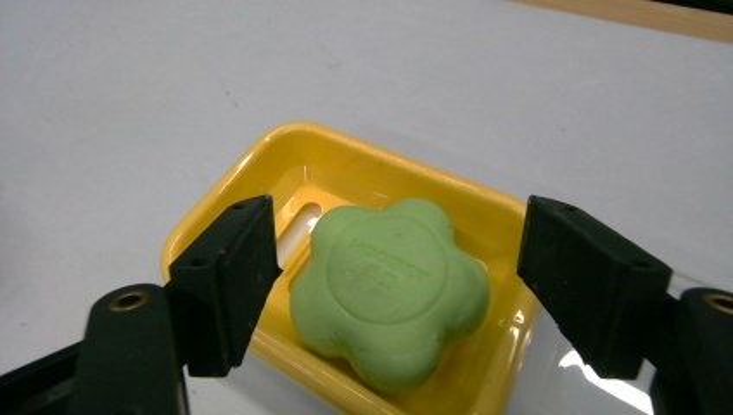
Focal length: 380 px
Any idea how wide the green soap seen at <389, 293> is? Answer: 6.0 centimetres
